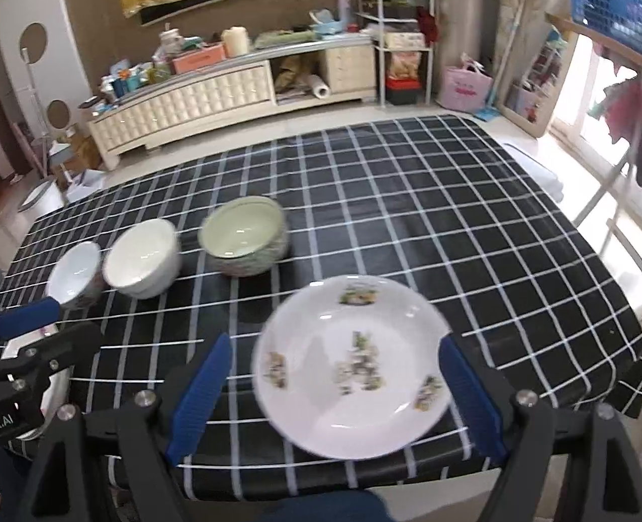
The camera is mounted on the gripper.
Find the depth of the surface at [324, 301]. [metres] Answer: 0.294 metres
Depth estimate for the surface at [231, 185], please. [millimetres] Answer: 474 millimetres
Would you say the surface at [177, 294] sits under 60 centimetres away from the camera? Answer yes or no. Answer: yes
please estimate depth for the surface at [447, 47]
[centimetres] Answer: 126.8 centimetres
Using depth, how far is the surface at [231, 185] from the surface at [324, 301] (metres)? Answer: 0.283 metres
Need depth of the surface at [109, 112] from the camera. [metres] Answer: 1.238 metres
